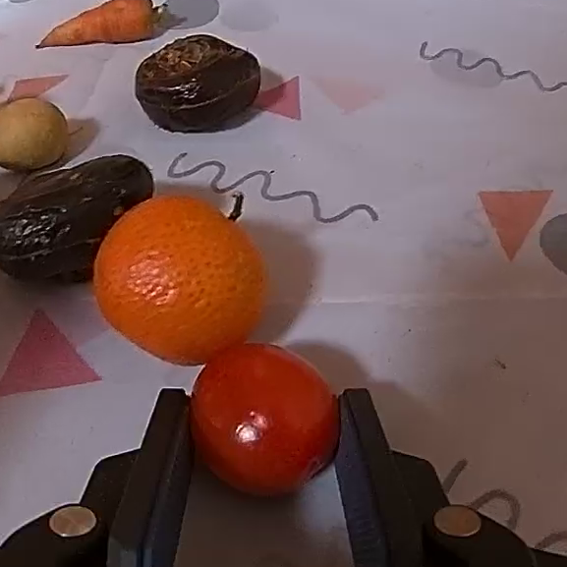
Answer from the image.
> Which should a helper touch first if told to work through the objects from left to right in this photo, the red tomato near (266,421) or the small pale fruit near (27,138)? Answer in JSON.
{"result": "the small pale fruit"}
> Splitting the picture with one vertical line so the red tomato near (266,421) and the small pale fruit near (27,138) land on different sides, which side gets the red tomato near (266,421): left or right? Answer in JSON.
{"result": "right"}
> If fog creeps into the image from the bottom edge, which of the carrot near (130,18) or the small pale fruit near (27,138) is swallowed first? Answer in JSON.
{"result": "the small pale fruit"}
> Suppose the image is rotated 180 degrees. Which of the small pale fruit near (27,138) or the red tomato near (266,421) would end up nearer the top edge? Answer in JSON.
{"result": "the red tomato"}
